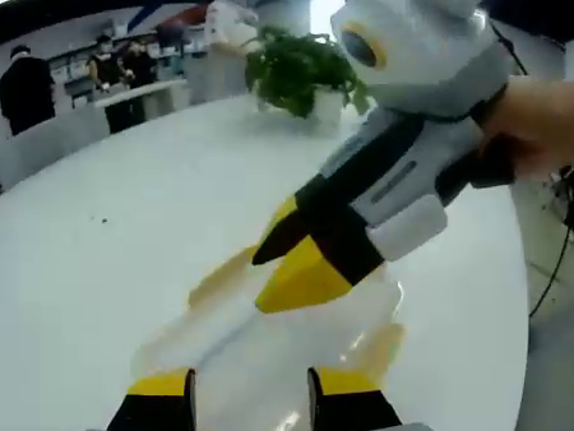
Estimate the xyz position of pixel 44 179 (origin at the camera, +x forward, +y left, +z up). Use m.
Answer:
(0.560, 0.710, 0.136)

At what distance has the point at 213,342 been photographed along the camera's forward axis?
0.21 meters

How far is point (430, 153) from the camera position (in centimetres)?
9.9

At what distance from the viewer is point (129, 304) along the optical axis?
249 mm

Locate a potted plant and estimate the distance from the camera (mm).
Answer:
[302, 64], 568 mm

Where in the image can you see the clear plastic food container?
(264,364)

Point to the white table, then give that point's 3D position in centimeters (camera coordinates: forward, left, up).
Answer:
(54, 293), at (24.4, 30.0, -9.5)

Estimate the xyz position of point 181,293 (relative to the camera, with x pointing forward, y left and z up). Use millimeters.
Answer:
(268, 113, -84)

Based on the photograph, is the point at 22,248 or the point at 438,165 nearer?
the point at 438,165

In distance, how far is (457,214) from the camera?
15.65 inches

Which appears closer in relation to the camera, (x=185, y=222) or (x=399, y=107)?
(x=399, y=107)

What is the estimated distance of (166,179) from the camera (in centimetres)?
48.7

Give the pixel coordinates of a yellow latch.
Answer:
[220,278]

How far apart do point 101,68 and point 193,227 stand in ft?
13.23

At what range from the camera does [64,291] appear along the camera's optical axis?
25.0 cm

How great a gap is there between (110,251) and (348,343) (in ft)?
1.06

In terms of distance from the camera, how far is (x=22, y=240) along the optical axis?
330 millimetres

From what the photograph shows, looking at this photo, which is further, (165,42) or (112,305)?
(165,42)

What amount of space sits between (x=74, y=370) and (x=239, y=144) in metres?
0.57

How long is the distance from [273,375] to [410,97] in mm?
210

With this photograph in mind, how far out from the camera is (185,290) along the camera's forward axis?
0.27 metres
